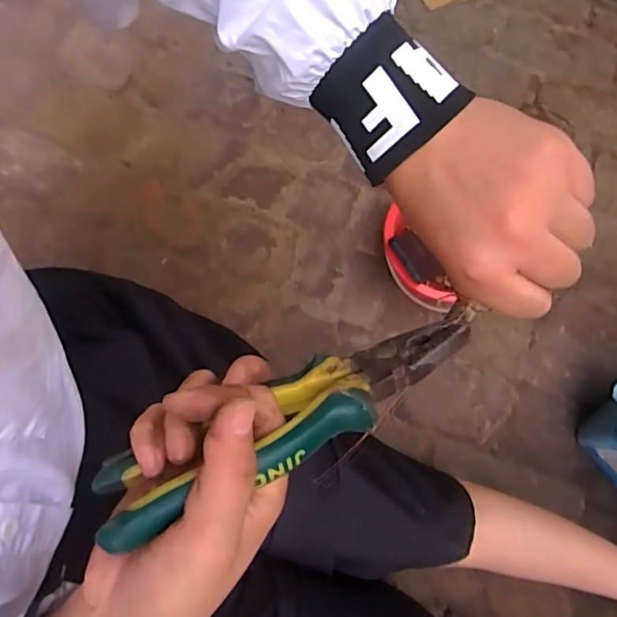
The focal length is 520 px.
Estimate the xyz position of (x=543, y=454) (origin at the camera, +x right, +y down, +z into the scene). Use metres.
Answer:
(0.358, 0.222, 0.795)

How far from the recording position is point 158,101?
95.0 centimetres

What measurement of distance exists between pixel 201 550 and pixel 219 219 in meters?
0.73

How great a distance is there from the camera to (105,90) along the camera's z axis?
0.91m

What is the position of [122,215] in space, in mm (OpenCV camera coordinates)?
(-318, -160, 890)

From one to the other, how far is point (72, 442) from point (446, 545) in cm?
42.9

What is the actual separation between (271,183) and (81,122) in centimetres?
34.7

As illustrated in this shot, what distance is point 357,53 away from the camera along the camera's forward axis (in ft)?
0.81

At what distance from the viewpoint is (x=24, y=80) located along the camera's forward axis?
2.964 ft

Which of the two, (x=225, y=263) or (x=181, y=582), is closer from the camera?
(x=181, y=582)

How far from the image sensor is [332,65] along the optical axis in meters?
0.25

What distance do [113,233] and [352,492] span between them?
2.009ft

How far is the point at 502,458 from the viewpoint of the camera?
2.568ft

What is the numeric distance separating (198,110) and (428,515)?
30.18 inches

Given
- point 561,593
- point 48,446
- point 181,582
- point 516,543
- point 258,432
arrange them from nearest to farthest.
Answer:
point 181,582
point 258,432
point 48,446
point 516,543
point 561,593

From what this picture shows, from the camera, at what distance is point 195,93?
3.086ft

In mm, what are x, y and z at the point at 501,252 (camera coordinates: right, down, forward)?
(86, -25, 232)

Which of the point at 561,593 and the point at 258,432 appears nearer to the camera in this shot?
the point at 258,432

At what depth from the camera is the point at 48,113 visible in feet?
2.92

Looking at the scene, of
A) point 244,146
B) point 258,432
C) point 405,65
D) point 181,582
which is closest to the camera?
point 181,582

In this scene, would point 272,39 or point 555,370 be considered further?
point 555,370

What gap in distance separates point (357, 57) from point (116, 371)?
11.72 inches

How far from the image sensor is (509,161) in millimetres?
230
